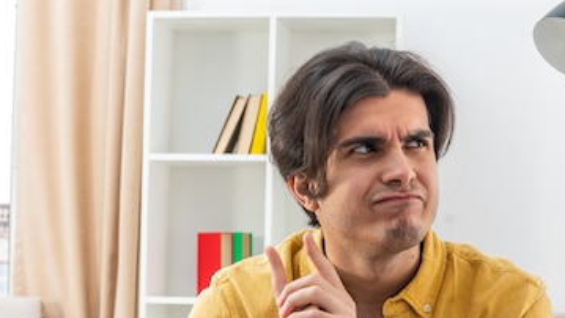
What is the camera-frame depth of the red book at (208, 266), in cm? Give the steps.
Edges: (200, 232), (199, 293)
Actual size across the view: about 18.9 cm
Apparent size = sqrt((200 - 199)^2 + (293 - 232)^2) = 61 px
Focal length: about 1270 px
Depth = focal length * actual size / apparent size = 1270 * 18.9 / 61 = 393.5 cm
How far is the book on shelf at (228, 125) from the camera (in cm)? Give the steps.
Edges: (245, 96), (220, 154)
Actual size across the view: about 19.3 cm
Apparent size = sqrt((245 - 220)^2 + (154 - 96)^2) = 63 px
Depth = focal length * actual size / apparent size = 1270 * 19.3 / 63 = 389.1 cm
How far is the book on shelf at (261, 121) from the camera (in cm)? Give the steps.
Edges: (265, 92), (253, 154)
Actual size across the view: about 19.1 cm
Apparent size = sqrt((265 - 253)^2 + (154 - 92)^2) = 63 px
Depth = focal length * actual size / apparent size = 1270 * 19.1 / 63 = 385.0 cm
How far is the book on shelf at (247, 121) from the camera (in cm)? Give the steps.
Edges: (256, 95), (241, 154)
Actual size across the view: about 18.7 cm
Apparent size = sqrt((256 - 241)^2 + (154 - 95)^2) = 61 px
Depth = focal length * actual size / apparent size = 1270 * 18.7 / 61 = 389.3 cm
